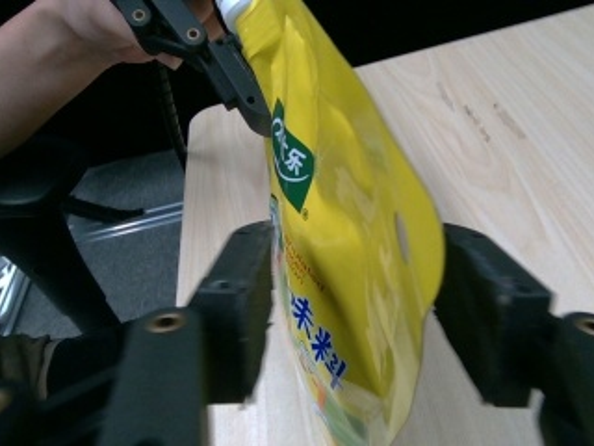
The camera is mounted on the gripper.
(1) Tell me how far it is between the spot at (426, 116) and the spot at (500, 196). Report lengths in centimetres.
Solution: 11.1
(2) How far away from the viewer does the spot at (426, 368) sit? Report lengths in centimetres.
Solution: 22.5
(3) Tell me: the spot at (426, 116) or the spot at (214, 348), which is nearer the camera?
Solution: spot at (214, 348)
(4) the depth at the spot at (500, 196)? Report lengths in centimetres.
Solution: 28.5
